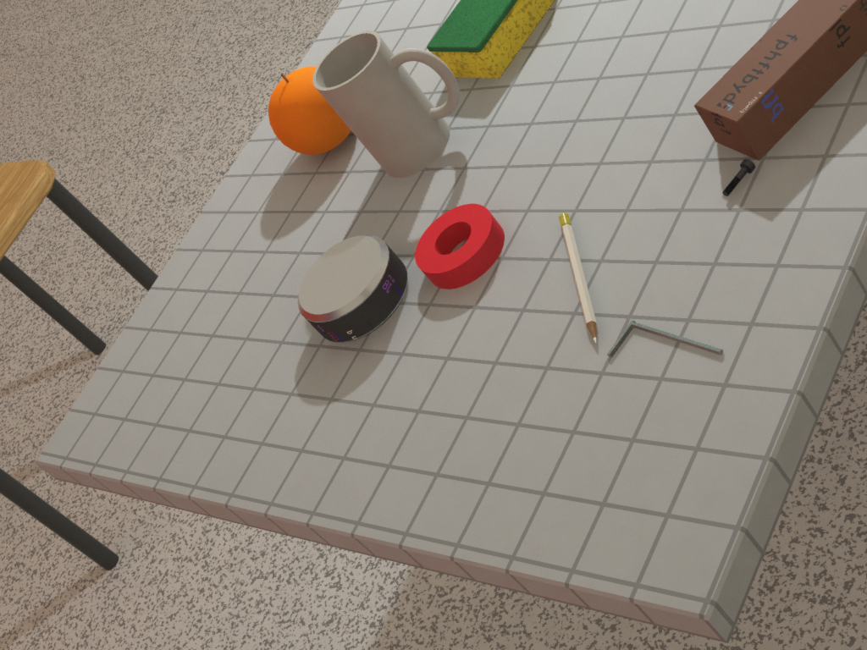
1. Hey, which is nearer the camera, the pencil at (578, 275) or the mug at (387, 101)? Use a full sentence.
The nearer to the camera, of the pencil at (578, 275) and the mug at (387, 101), is the pencil.
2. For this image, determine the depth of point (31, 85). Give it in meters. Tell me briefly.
The camera's distance to point (31, 85) comes out to 3.54 meters.
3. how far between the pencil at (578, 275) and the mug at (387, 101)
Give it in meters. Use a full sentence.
Taking depth into account, the pencil at (578, 275) and the mug at (387, 101) are 0.26 meters apart.
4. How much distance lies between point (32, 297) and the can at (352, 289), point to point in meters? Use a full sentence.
The straight-line distance between point (32, 297) and the can at (352, 289) is 1.50 meters.
